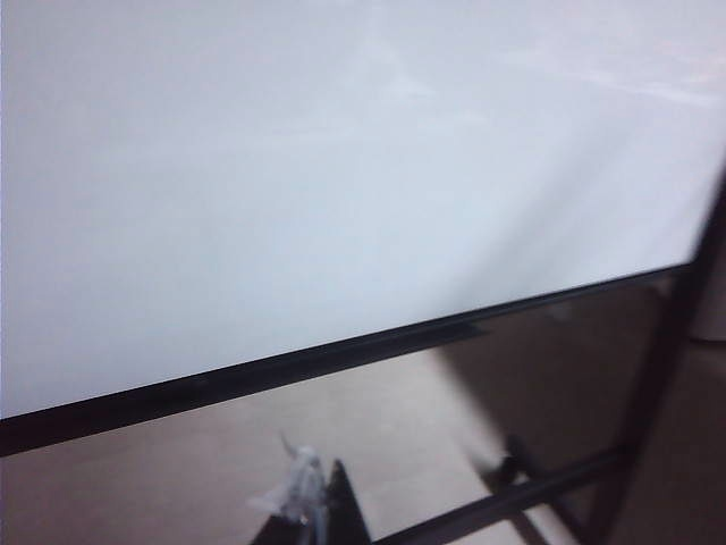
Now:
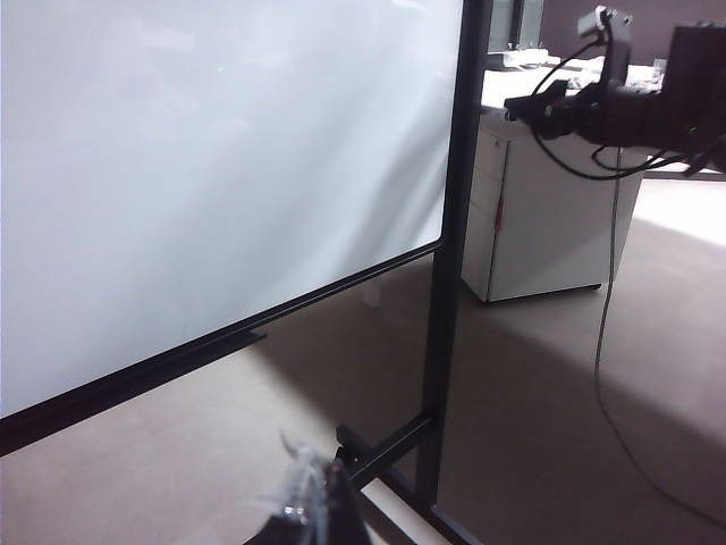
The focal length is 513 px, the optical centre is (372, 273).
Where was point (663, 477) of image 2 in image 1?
out of view
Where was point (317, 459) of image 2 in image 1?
[482, 464]
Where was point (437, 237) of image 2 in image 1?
[683, 261]
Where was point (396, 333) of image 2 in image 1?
[582, 354]
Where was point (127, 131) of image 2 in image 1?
[405, 123]
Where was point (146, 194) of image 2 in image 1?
[408, 184]
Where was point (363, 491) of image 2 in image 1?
[527, 512]
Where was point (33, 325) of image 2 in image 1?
[298, 288]
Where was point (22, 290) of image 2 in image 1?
[297, 256]
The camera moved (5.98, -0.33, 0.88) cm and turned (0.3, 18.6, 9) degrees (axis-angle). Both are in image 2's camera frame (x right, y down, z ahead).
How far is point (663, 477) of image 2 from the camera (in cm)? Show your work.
Match in image 1: out of view, so can't triangulate
Estimated depth: about 118.1 cm
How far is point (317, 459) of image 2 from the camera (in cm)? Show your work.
Match in image 1: (482, 464)
Lens distortion: small
With the camera's turn undone = (482, 464) rotated by (-0.3, -18.6, -9) degrees = (342, 456)
Disparity in x = 342 - 317 = 25 px
Pixels from centre = 342 - 372 = -30 px
Depth = (focal length * move right - pixels from centre * move ahead) / disparity = (513 * 5.98 - (-30) * 0.88) / 25 = (3067.74 - (-26.4)) / 25 = 3094.14 / 25 = 123.8 cm
